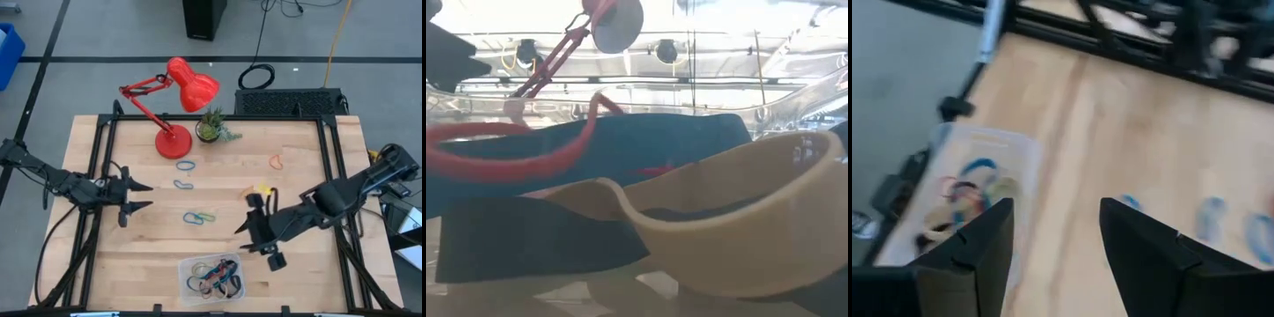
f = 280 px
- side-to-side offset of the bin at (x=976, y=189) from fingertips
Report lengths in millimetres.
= 88 left
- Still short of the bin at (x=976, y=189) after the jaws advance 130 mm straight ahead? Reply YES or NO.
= YES.
